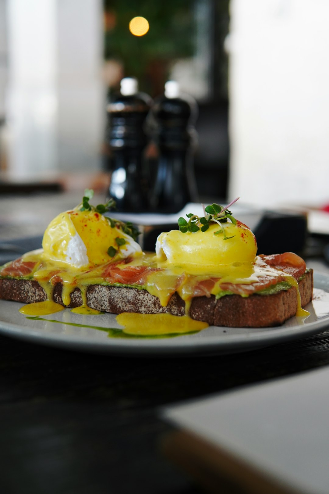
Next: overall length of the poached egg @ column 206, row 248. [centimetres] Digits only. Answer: 6.1
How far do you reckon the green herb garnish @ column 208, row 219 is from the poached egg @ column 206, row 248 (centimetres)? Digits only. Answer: 1.9
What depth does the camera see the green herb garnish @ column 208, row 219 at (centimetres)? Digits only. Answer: 47.6
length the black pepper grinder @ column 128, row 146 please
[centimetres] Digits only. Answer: 14.1
